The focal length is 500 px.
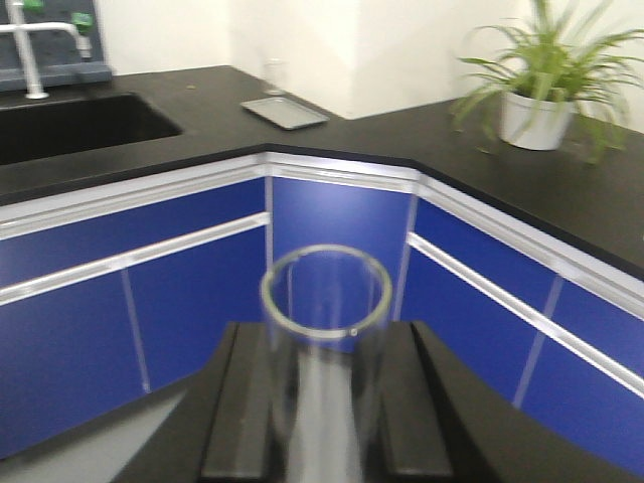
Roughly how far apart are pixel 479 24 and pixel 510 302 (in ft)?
3.014

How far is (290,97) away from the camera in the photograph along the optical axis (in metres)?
1.535

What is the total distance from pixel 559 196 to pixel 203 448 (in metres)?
1.091

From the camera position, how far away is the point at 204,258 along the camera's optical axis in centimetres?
128.3

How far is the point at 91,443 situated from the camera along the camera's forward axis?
135.8 centimetres

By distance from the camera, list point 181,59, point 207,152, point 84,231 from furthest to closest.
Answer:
point 181,59 > point 207,152 > point 84,231

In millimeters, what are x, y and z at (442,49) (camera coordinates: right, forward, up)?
(361, 1499, 529)

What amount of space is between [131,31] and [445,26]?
0.991m

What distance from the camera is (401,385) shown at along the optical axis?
0.318 feet

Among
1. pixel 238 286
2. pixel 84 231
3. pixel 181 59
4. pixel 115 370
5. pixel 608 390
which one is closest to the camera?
pixel 608 390

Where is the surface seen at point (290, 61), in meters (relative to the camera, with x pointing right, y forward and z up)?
(-0.097, 1.538, 0.507)

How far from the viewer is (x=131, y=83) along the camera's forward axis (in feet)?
5.190

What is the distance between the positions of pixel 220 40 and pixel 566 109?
3.927ft

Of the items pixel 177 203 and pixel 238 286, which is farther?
pixel 238 286

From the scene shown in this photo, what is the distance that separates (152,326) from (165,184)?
389mm

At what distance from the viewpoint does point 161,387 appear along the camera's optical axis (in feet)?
4.551

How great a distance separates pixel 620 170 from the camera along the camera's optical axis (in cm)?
117.4

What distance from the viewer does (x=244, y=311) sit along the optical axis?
144.9 cm

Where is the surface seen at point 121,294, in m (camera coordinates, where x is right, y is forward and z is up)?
(-0.473, 1.181, -0.162)

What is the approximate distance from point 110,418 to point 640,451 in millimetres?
1299

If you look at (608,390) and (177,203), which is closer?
(608,390)

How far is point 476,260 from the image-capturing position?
1.146 m

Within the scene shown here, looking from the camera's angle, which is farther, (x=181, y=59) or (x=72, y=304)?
(x=181, y=59)
